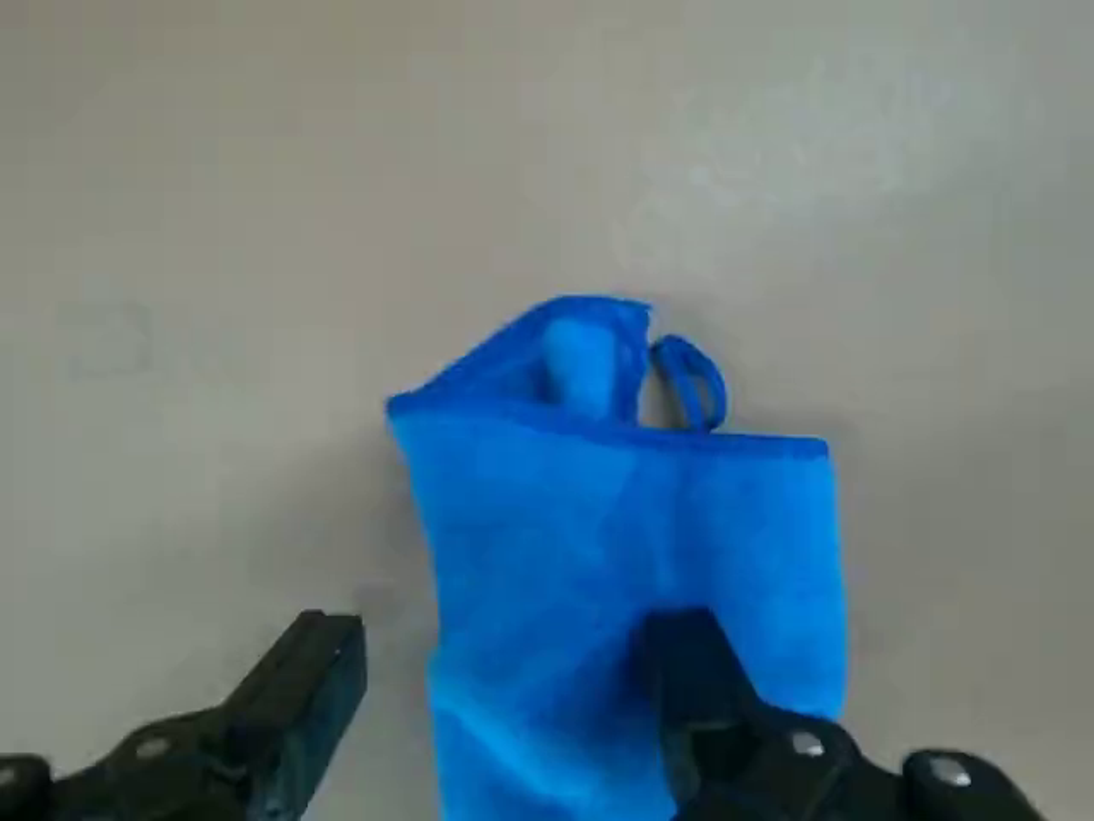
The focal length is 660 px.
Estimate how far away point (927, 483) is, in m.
0.182
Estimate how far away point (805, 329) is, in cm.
18.1
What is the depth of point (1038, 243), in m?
0.174
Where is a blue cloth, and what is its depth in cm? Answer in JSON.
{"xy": [624, 548], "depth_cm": 14.3}
